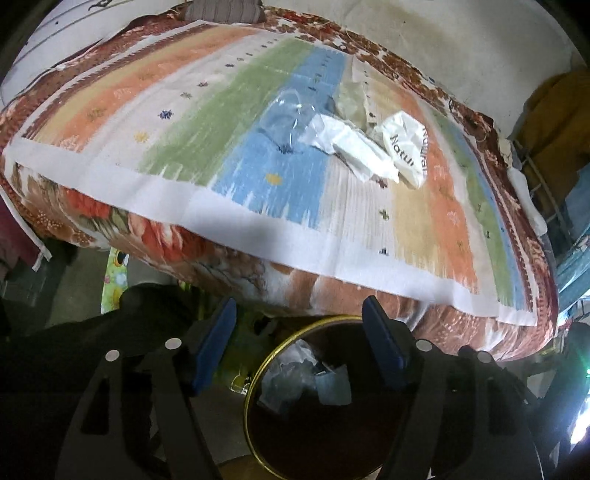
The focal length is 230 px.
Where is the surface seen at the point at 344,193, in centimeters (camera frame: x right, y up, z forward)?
(5.7, 6.4, 27.5)

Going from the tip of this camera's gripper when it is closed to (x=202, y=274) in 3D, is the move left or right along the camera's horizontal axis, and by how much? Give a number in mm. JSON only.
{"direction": "left", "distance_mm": 105}

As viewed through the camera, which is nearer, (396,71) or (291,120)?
(291,120)

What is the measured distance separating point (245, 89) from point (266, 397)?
0.569 m

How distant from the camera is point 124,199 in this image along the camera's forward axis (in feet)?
0.614

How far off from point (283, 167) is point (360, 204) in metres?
0.106

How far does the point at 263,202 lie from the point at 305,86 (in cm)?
33.8

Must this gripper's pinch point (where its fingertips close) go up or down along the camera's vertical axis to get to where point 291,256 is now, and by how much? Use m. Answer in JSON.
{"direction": "up", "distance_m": 0.023}

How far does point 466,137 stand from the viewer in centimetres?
74.8

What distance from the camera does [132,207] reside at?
189 millimetres

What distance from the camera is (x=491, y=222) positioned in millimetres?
431

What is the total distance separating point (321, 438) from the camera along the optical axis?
28.4 cm

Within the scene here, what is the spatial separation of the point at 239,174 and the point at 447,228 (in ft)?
1.138

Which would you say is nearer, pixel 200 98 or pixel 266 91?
pixel 200 98

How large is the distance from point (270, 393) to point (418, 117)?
824 mm

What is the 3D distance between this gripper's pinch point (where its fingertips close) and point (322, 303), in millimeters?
124

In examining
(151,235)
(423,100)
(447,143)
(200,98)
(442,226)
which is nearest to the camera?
(151,235)

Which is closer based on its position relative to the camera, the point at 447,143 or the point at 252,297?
the point at 252,297

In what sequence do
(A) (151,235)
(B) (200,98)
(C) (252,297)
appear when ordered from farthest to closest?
1. (B) (200,98)
2. (C) (252,297)
3. (A) (151,235)

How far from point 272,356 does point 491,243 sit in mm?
515

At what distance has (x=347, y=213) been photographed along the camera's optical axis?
26.1cm

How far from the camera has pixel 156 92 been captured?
0.861 feet

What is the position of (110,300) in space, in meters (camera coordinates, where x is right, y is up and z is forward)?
(-0.429, -0.128, 0.372)

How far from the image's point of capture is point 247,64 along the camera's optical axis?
1.273 feet

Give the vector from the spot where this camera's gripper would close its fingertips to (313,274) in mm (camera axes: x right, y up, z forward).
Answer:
(15, 4, 98)

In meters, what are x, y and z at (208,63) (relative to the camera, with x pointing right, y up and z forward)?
(-0.199, 0.398, 0.350)

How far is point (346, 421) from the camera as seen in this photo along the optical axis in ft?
1.014
